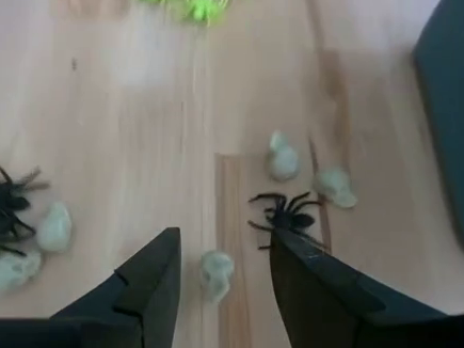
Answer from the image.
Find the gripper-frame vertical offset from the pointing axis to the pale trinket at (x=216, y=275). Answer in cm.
The gripper should go 2 centimetres down.

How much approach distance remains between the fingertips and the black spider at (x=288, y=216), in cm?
3 centimetres or so.

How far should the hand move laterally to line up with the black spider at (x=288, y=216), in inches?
My estimate is 1 inch right.

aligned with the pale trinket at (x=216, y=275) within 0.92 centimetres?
No.

